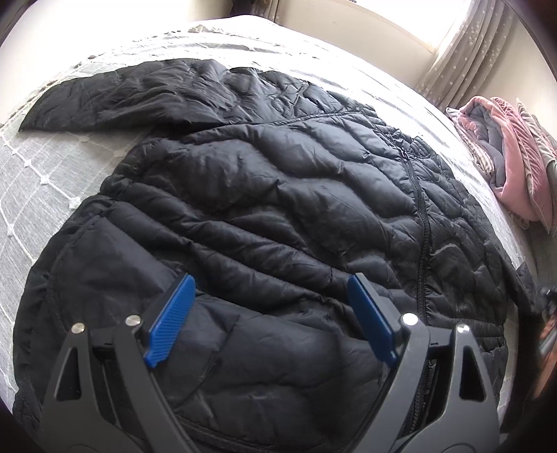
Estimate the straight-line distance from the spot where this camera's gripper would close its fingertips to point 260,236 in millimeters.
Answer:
26

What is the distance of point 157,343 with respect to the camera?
0.060 meters

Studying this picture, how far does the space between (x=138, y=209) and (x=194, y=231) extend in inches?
1.67

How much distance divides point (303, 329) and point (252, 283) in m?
0.038

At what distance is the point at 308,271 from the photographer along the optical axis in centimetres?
12.6

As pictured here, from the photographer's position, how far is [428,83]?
1.243 metres

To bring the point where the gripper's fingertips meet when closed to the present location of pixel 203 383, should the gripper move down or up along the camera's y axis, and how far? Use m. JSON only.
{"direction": "down", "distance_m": 0.035}

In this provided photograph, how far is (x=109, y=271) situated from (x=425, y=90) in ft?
7.546

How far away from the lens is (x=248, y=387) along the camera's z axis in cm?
7.4

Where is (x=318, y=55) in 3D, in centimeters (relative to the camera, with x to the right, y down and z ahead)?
(15.7, -54.4, 54.4)

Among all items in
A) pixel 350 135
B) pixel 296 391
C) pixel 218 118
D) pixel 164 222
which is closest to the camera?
pixel 296 391

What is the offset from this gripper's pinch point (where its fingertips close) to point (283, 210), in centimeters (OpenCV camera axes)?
(0.9, -4.2, 1.4)

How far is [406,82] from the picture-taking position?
1.472 metres

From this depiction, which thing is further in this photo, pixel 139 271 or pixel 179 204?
pixel 179 204

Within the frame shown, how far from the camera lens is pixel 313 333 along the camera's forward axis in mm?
97

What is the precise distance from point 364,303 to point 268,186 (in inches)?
3.79

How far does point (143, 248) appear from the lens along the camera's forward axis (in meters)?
0.105

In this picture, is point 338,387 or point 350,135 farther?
point 350,135

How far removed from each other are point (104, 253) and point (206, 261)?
5.9cm

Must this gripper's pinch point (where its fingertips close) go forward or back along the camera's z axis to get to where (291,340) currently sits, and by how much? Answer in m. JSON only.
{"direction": "back", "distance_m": 0.040}

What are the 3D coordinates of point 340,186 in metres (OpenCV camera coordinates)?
(0.056, -0.028, 0.167)

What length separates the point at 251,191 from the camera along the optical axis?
0.142 metres

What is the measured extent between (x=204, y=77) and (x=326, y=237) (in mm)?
229

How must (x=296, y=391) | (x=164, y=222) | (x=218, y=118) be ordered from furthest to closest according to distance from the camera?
1. (x=218, y=118)
2. (x=164, y=222)
3. (x=296, y=391)

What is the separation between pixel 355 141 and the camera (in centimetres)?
22.8

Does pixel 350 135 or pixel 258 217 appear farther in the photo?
pixel 350 135

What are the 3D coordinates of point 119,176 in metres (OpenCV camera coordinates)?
(-0.114, -0.034, 0.131)
